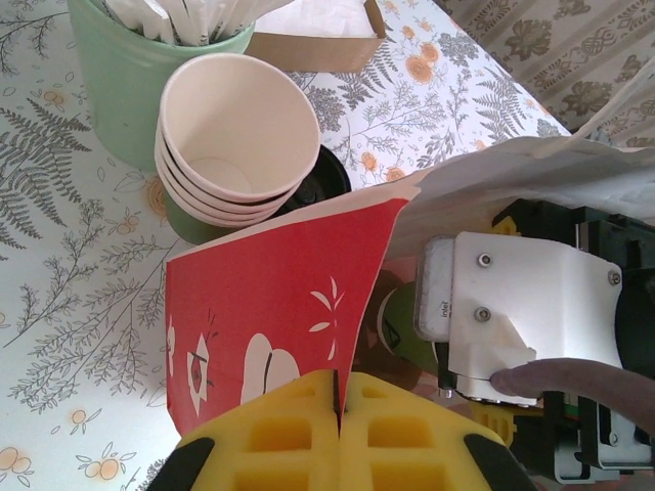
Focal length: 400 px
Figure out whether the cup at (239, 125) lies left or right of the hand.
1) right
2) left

2

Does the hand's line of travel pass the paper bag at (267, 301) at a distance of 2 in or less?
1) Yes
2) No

1

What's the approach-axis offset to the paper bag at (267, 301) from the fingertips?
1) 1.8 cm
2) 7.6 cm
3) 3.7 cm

3

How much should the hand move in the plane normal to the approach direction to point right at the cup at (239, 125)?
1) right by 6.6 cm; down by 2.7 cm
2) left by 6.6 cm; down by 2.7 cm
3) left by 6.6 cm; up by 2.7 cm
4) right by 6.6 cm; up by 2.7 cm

3

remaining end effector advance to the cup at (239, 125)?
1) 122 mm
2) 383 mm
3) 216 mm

3

